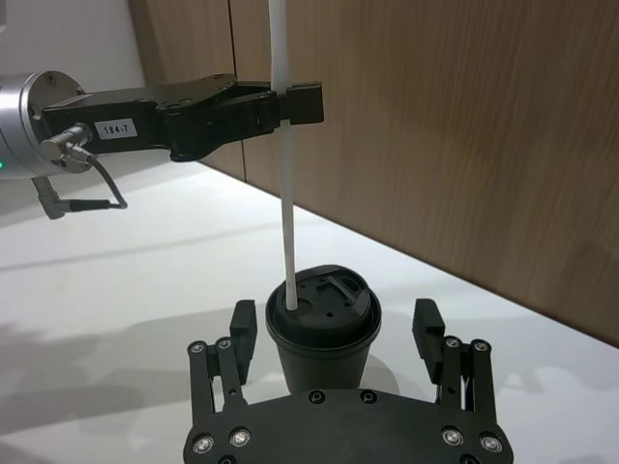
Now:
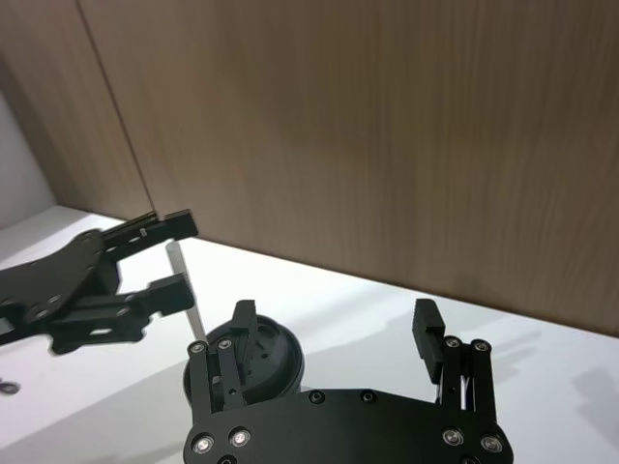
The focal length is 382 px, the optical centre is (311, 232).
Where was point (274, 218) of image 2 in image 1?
[359, 191]
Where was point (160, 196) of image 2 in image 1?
[251, 153]
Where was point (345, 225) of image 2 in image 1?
[433, 210]
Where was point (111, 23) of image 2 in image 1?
out of view
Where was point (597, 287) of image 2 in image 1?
out of view
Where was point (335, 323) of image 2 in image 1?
[404, 302]
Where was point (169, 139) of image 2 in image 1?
hidden
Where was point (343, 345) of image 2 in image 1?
[410, 325]
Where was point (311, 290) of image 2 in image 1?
[385, 267]
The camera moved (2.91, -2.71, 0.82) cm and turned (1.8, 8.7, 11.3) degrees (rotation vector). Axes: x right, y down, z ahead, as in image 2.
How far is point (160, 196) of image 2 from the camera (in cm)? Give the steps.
Match in image 1: (251, 153)
Lens distortion: small
Corrected for the turn = (251, 153) rotated by (-1.8, -8.7, -11.3) degrees = (177, 182)
Shift in x = 177 - 160 = 17 px
Pixels from centre = 177 - 311 = -134 px
Depth = (focal length * move right - pixels from centre * move ahead) / shift = (382 * 2.91 - (-134) * 0.82) / 17 = (1111.62 - (-109.88)) / 17 = 1221.5 / 17 = 71.9 cm
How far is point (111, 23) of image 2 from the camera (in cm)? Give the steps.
Match in image 1: out of view, so can't triangulate
Depth ≈ 54.8 cm
